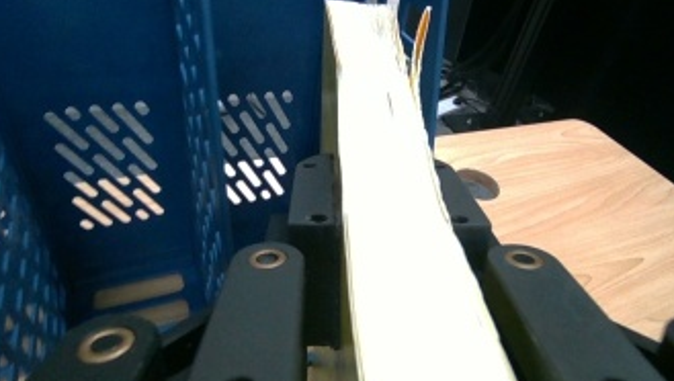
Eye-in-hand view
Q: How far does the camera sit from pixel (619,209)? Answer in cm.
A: 45.7 centimeters
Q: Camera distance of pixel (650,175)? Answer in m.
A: 0.519 meters
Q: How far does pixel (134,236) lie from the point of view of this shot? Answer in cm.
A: 29.6 centimeters
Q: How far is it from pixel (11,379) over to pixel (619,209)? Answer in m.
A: 0.511 meters
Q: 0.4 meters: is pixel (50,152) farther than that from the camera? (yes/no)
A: No
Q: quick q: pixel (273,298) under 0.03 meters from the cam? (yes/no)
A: No
